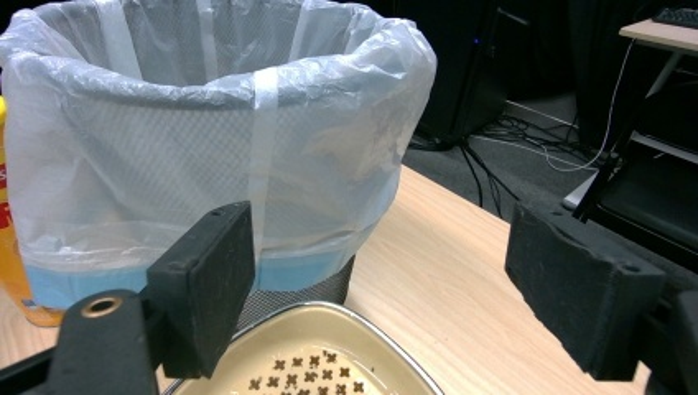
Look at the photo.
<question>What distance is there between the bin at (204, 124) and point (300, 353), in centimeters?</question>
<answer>16.2 cm.</answer>
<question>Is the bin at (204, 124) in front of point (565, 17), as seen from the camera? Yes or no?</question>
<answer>Yes.</answer>
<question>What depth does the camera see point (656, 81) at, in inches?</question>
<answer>59.7 in.</answer>
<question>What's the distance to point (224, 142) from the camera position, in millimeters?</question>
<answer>161 mm.</answer>
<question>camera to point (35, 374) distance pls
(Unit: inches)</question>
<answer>2.1 in.</answer>
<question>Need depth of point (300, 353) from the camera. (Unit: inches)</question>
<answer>9.4 in.</answer>
